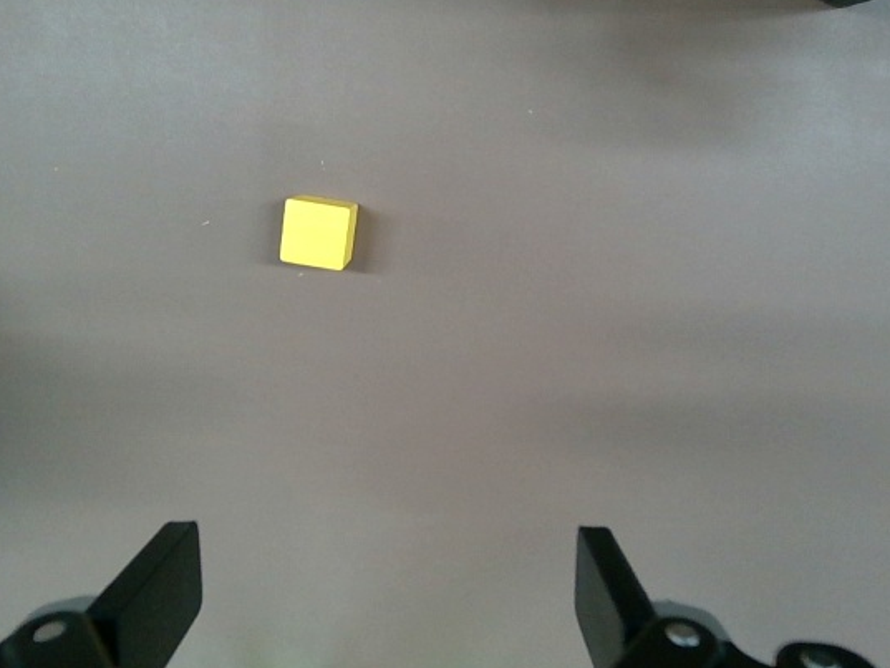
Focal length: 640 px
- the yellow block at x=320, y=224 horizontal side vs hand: Left.
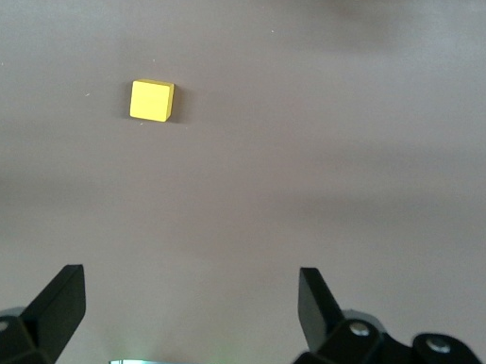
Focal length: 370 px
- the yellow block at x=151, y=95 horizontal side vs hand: Left.
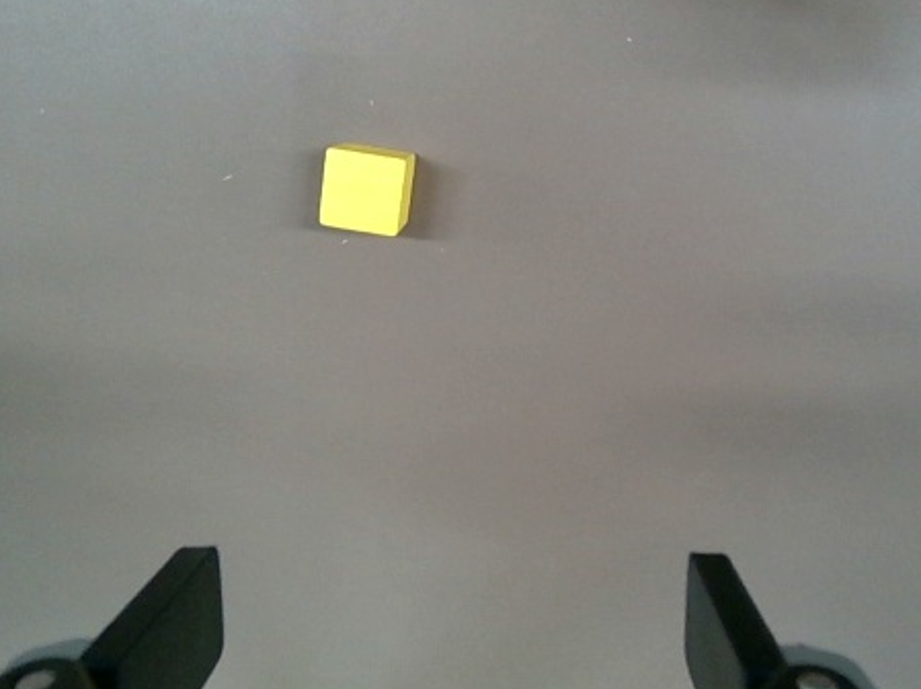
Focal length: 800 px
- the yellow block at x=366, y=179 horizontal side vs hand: Left.
